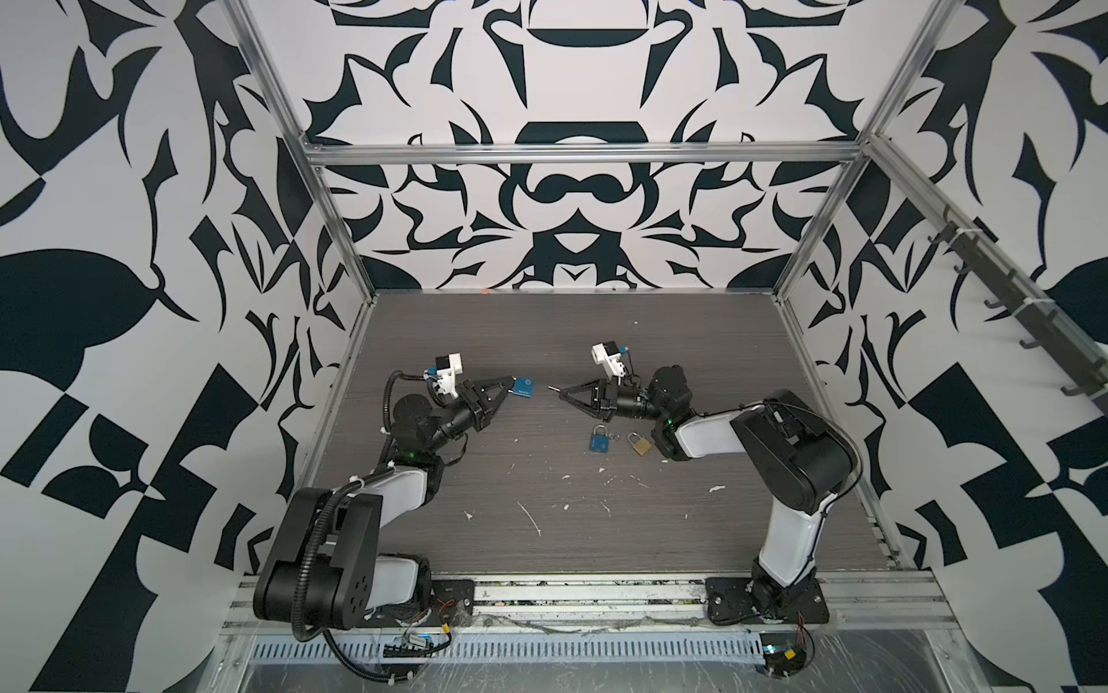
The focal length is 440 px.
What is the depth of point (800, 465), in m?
0.514
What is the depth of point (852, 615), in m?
0.750
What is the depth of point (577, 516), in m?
0.859
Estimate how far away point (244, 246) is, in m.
0.791
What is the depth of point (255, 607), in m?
0.422
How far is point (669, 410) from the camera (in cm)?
74.7
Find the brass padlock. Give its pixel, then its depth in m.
(642, 446), 0.947 m
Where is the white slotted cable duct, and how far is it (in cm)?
(587, 648), 71.9 cm
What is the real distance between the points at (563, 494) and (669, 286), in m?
0.692
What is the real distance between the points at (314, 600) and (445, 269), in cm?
92.7
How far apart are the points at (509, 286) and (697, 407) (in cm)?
69.5
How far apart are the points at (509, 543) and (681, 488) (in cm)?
35.9
